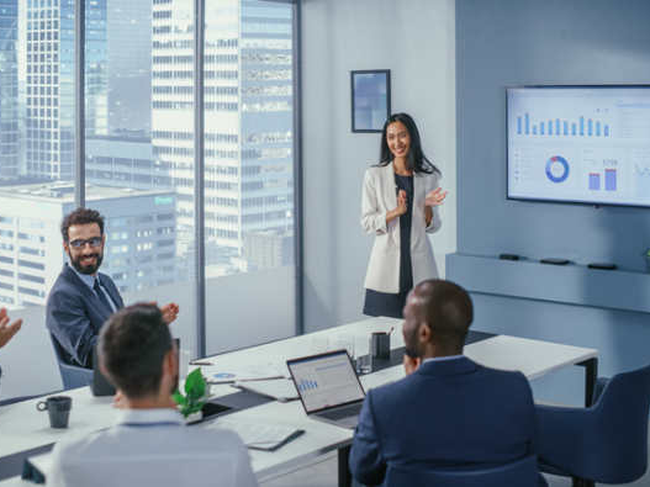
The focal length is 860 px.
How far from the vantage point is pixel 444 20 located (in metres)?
5.90

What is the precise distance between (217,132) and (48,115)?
4.62 feet

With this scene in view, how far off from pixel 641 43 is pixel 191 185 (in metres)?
3.06

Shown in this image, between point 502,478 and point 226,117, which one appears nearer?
point 502,478

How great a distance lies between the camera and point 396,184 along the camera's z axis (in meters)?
5.10

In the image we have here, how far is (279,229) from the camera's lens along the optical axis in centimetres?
677

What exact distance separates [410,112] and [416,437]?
4.23 m

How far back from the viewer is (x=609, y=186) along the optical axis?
16.6 ft

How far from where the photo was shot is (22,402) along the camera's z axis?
2993 millimetres

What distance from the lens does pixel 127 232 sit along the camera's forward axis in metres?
5.61

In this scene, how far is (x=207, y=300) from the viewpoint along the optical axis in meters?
6.22

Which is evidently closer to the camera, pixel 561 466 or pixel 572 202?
pixel 561 466

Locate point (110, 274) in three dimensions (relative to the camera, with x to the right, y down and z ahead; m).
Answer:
(-1.38, 0.20, 5.51)

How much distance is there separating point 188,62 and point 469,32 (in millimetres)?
1930

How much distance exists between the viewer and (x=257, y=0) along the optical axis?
6.42 m

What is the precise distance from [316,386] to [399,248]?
2210 mm

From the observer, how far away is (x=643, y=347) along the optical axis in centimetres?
504

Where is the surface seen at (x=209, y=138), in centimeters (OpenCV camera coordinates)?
(-83, -75, 614)

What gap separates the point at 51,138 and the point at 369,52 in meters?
2.46

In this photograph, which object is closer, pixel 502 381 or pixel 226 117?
pixel 502 381

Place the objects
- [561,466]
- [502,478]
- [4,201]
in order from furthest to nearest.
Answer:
[4,201], [561,466], [502,478]

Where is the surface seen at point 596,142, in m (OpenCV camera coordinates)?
(1.60, -0.60, 5.08)

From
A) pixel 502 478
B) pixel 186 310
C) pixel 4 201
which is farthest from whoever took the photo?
pixel 186 310
